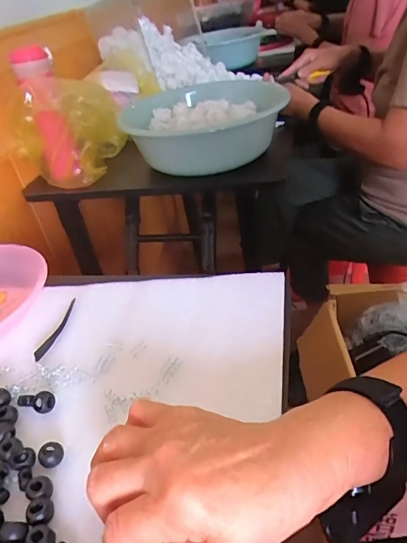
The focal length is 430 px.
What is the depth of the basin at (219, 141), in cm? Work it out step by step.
Edge pixels: (118, 126), (290, 95)
Actual size ~ 31.5 cm
Size in pixels = sqrt((290 - 118)**2 + (126 - 95)**2) = 175 px
Distance from the camera = focal length * actual size / size in pixels = 430 * 31.5 / 175 = 77.4 cm
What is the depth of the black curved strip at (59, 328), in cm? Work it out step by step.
Edge pixels: (75, 300), (34, 357)
Actual size ~ 7.4 cm
Size in pixels = sqrt((75 - 34)**2 + (357 - 300)**2) = 70 px
Distance from the camera = focal length * actual size / size in pixels = 430 * 7.4 / 70 = 45.5 cm
